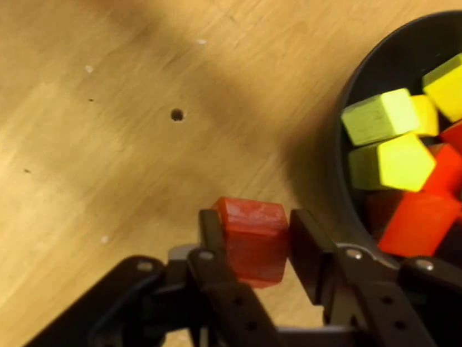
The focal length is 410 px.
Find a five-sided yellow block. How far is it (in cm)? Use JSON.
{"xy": [392, 163], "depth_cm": 26.3}
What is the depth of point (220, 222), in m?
0.154
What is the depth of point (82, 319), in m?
0.096
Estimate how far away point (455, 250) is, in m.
0.287
